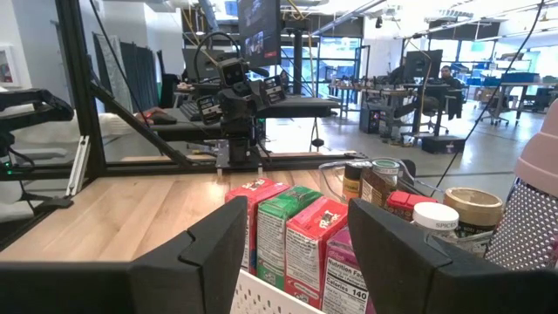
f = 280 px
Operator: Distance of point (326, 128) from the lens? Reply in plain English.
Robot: I'd say 208.4 inches.
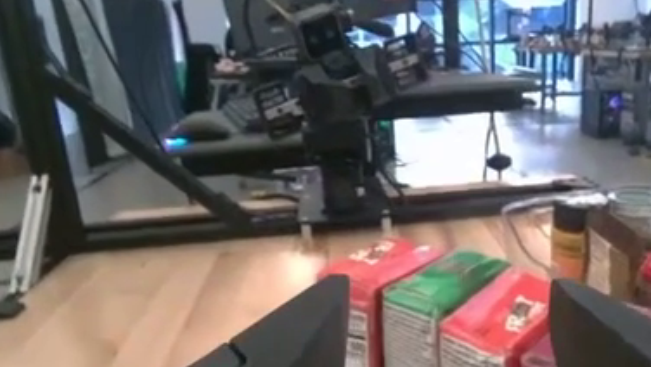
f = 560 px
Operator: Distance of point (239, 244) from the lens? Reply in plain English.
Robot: I'd say 29.7 inches.
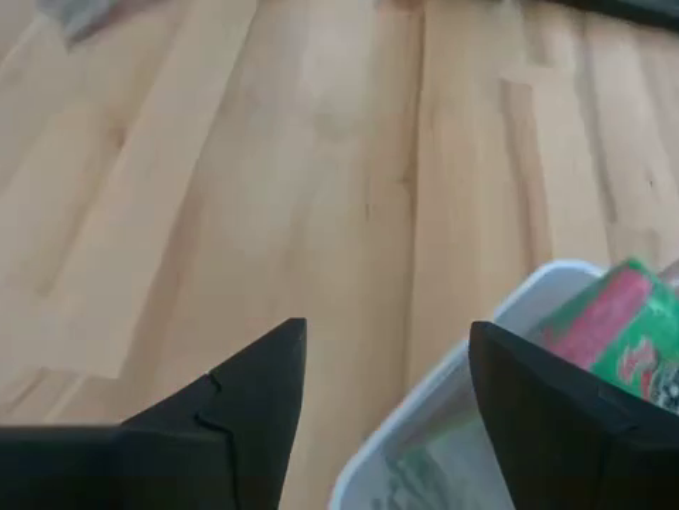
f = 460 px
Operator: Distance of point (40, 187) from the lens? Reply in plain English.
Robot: I'd say 10.2 inches.
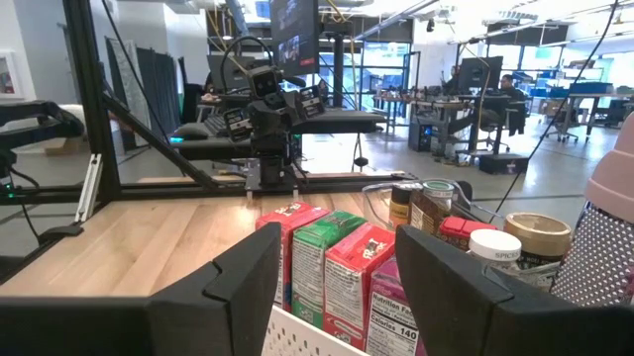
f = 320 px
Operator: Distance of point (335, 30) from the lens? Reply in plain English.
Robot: I'd say 53.9 inches.
